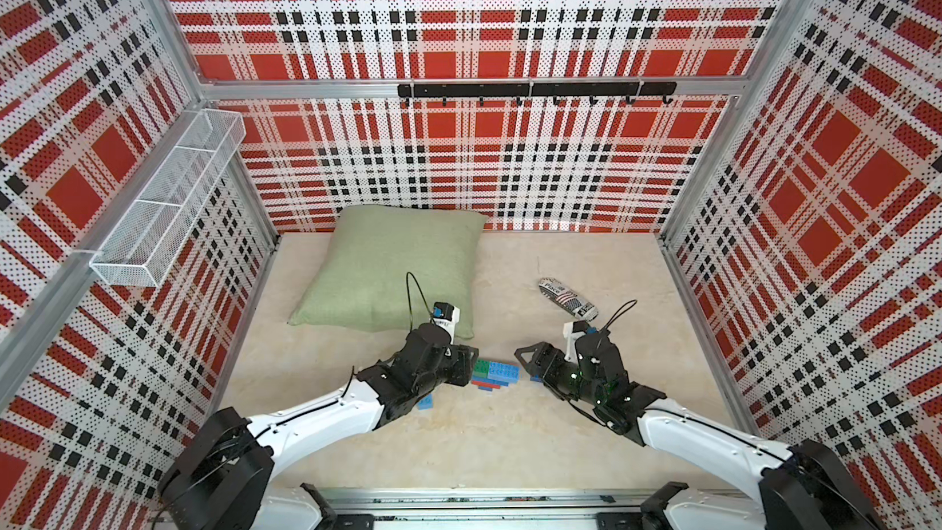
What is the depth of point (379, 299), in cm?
94.5
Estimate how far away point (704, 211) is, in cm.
111.9
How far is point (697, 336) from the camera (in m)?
1.031
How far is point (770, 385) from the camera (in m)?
0.889
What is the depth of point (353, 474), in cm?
83.0
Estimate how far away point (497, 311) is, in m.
1.052
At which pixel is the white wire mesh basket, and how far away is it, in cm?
(142, 252), 69.6 cm
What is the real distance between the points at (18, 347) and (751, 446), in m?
0.892
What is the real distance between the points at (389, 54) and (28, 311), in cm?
73.8
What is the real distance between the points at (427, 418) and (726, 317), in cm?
76.4
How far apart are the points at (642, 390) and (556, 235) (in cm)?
69.6
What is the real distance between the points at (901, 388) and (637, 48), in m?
0.746
